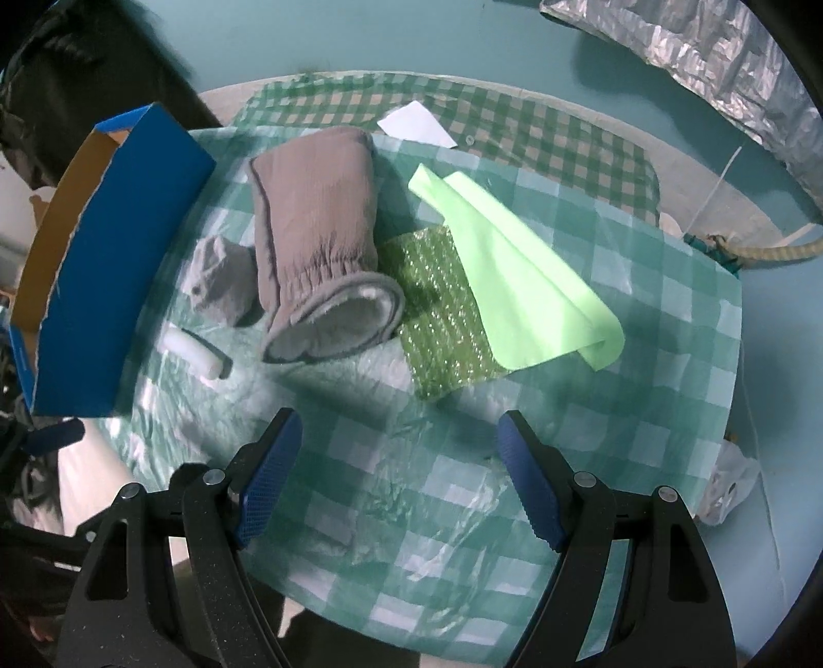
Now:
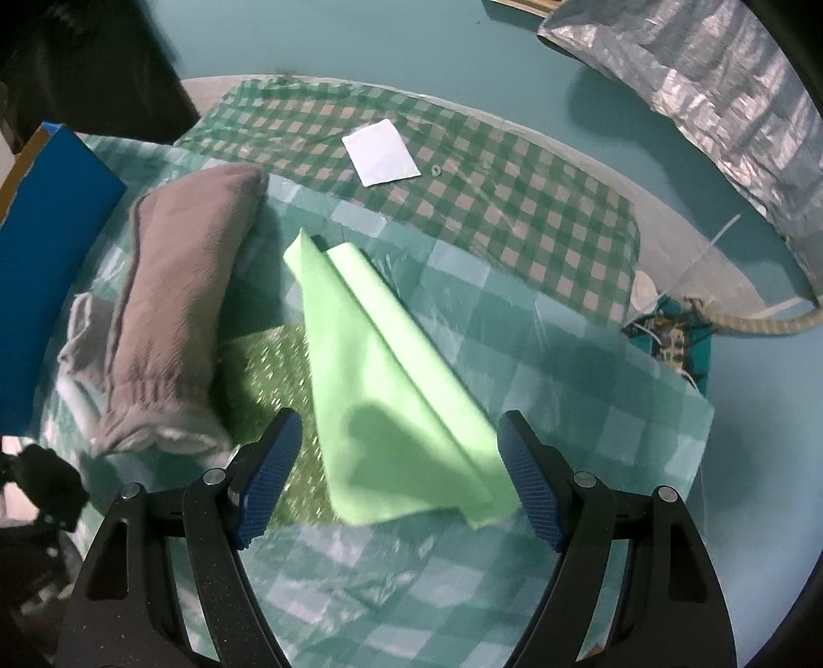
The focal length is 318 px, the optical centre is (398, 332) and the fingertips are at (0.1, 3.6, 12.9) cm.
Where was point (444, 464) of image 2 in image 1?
[564, 316]
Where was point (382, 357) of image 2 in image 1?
[505, 244]
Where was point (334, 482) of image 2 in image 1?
[491, 336]
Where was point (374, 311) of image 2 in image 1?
[489, 215]
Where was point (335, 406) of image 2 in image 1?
[482, 278]
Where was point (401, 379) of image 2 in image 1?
[521, 258]
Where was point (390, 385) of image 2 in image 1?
[515, 262]
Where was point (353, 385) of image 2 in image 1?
[490, 263]
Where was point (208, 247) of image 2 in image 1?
[360, 172]
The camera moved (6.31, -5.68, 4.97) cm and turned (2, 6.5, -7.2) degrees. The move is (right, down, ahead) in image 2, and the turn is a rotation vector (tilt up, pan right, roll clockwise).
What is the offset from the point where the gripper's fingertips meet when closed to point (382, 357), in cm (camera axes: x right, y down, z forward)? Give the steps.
Same point in image 1: (505, 244)
Lens distortion: too large to triangulate
Estimated depth ~ 15.8 cm
Right of the camera = (x - centre x) * depth / focal length = (382 - 398) * 15.8 / 318 = -0.8 cm
Down from the camera = (y - centre y) * depth / focal length = (357 - 332) * 15.8 / 318 = 1.2 cm
Offset = (right, down, depth) - fingertips = (-0.8, 1.2, 15.8) - (0.1, 3.6, 12.9) = (-0.9, -2.4, 2.9) cm
Would closing now pinch that exact spot? no
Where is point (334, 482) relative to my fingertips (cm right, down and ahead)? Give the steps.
Same point in image 1: (491, 336)
Lens distortion: too large to triangulate
Estimated depth ~ 13.6 cm
Right of the camera ~ -3.1 cm
Down from the camera ~ 7.1 cm
Offset = (right, down, depth) - fingertips = (-3.1, 7.1, 13.6) - (0.1, 3.6, 12.9) = (-3.2, 3.5, 0.7) cm
Would closing now pinch that exact spot? no
